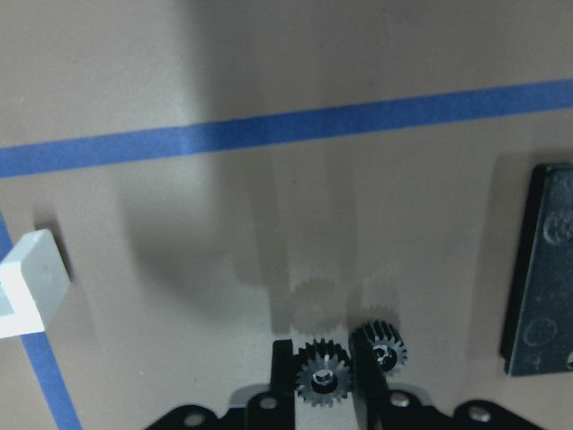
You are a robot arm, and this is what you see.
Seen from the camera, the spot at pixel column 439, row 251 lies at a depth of 16.1 cm.
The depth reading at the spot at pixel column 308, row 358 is 15.6 cm.
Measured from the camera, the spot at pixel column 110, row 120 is 13.7 cm away.
